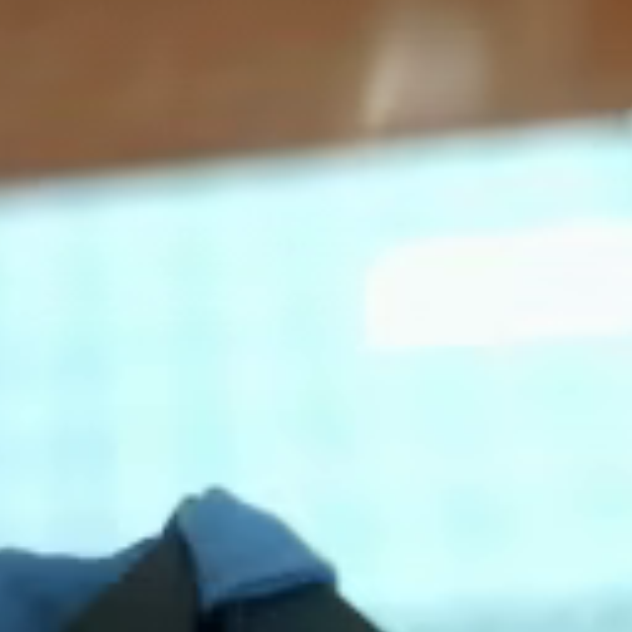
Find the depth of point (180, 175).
84.2 centimeters
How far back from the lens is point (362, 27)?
92.7 centimeters
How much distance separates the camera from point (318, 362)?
74.3 centimeters
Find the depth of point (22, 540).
67.0 centimeters
